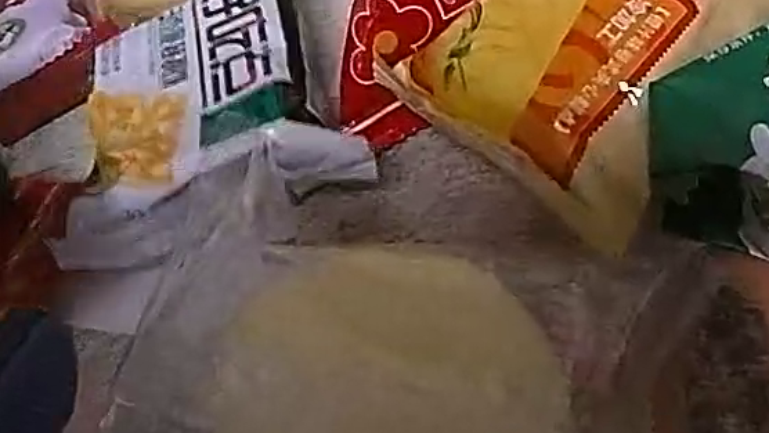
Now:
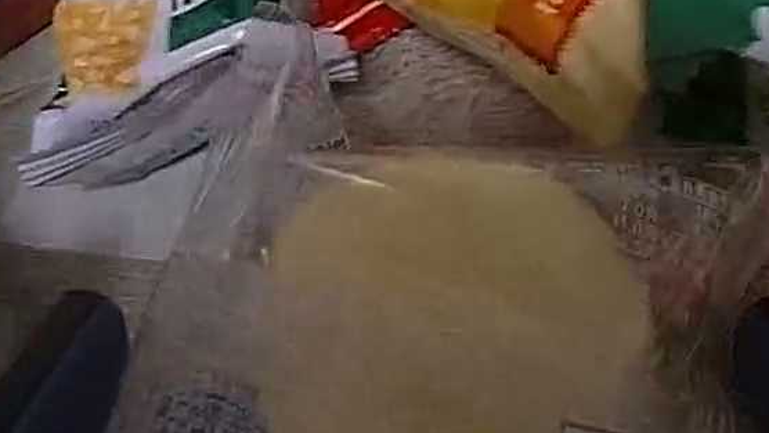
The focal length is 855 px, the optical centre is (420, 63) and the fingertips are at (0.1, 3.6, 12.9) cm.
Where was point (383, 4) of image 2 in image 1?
[402, 106]
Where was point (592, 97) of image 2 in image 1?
[600, 207]
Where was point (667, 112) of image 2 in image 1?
[666, 217]
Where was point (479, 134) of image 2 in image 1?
[488, 231]
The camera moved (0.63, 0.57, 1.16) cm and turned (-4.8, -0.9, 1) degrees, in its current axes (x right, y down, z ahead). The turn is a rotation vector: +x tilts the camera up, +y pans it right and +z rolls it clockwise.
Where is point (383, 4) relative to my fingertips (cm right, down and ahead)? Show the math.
Match in image 1: (402, 106)
Lens distortion: small
Corrected for the turn = (402, 106) rotated by (4.8, 0.9, -1) degrees = (416, 35)
Shift in x = 416 - 383 = 33 px
Pixels from centre = 416 - 420 = -4 px
Depth = (focal length * move right - pixels from centre * move ahead) / shift = (855 * 0.63 - (-4) * 1.16) / 33 = (538.65 - (-4.64)) / 33 = 543.29 / 33 = 16.5 cm
Right of the camera = (x - centre x) * depth / focal length = (383 - 420) * 16.5 / 855 = -0.7 cm
Down from the camera = (y - centre y) * depth / focal length = (4 - 63) * 16.5 / 855 = -1.1 cm
From the fingertips = (right, down, depth) - fingertips = (-0.7, -1.1, 16.5) - (0.1, 3.6, 12.9) = (-0.8, -4.7, 3.6) cm
Between the fingers? no
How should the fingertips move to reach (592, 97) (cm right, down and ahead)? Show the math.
Match in image 1: (600, 207)
Lens distortion: too large to triangulate
Depth by eye ≈ 12.1 cm
Right of the camera = (x - centre x) * depth / focal length = (592 - 420) * 12.1 / 855 = 2.4 cm
Down from the camera = (y - centre y) * depth / focal length = (97 - 63) * 12.1 / 855 = 0.5 cm
From the fingertips = (right, down, depth) - fingertips = (2.4, 0.5, 12.1) - (0.1, 3.6, 12.9) = (2.3, -3.1, -0.8) cm
Between the fingers? no
